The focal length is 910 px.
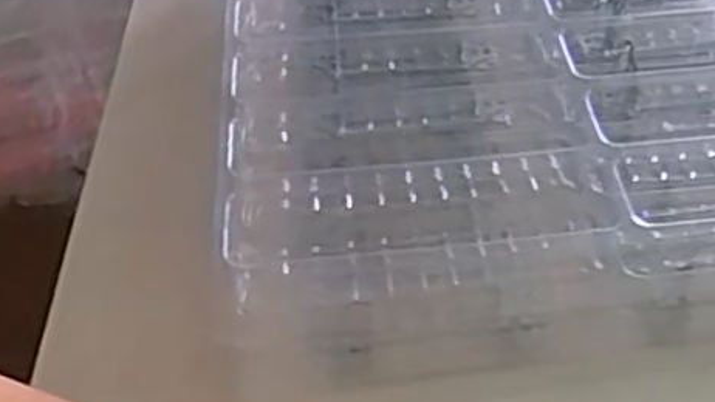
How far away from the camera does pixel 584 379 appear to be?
417mm

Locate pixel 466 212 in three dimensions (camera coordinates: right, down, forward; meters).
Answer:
(0.051, 0.005, 0.422)

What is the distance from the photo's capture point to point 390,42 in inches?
20.55

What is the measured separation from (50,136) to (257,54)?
387mm

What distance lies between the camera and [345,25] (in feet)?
1.752

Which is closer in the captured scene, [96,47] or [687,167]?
[687,167]

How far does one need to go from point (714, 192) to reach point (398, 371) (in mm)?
172

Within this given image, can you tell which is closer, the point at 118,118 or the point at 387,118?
the point at 387,118

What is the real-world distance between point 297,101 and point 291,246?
10.6cm

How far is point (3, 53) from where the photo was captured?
833 millimetres

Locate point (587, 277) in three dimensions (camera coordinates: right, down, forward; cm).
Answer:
(10.0, 3.4, 38.8)

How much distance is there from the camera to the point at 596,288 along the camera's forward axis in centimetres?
38.6

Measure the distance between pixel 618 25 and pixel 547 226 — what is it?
153mm

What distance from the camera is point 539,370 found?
1.373 feet

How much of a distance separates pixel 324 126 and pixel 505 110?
0.306 ft

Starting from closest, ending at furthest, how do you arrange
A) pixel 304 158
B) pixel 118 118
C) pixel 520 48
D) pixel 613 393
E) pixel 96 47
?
pixel 613 393 < pixel 304 158 < pixel 520 48 < pixel 118 118 < pixel 96 47

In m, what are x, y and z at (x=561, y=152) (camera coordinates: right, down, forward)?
(0.101, -0.024, 0.442)

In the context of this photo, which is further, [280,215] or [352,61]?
[352,61]

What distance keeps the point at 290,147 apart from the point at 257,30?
112mm

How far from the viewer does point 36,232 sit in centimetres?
93.1

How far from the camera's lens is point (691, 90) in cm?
46.8

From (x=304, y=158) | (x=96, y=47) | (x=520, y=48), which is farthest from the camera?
(x=96, y=47)

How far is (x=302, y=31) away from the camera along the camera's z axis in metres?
0.530
